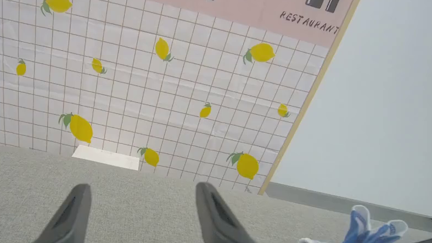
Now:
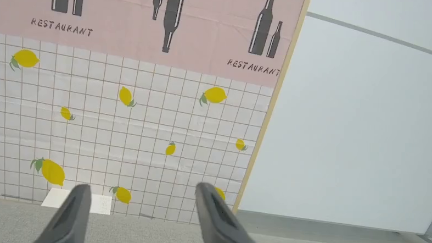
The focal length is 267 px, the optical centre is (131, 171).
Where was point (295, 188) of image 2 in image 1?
[333, 164]
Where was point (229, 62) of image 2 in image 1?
[282, 15]
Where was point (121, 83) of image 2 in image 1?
[159, 34]
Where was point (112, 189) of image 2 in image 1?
[140, 150]
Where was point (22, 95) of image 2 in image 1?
[52, 44]
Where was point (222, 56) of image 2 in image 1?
[274, 7]
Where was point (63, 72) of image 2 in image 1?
[97, 19]
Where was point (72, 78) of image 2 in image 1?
[106, 27]
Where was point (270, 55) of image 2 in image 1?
[330, 9]
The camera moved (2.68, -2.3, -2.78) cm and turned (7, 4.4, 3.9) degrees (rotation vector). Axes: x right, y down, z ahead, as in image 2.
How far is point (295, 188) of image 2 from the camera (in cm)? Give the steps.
Match in image 1: (333, 164)
Lens distortion: small
Corrected for the turn = (333, 164) rotated by (-7, -4.4, -3.9) degrees = (303, 184)
Shift in x = 303 - 295 = 8 px, too small to triangulate
Depth ≈ 117.9 cm
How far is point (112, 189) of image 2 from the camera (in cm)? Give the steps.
Match in image 1: (140, 150)
Lens distortion: small
Corrected for the turn = (140, 150) rotated by (-7, -4.4, -3.9) degrees = (119, 183)
Shift in x = 119 - 112 = 7 px, too small to triangulate
Depth ≈ 96.0 cm
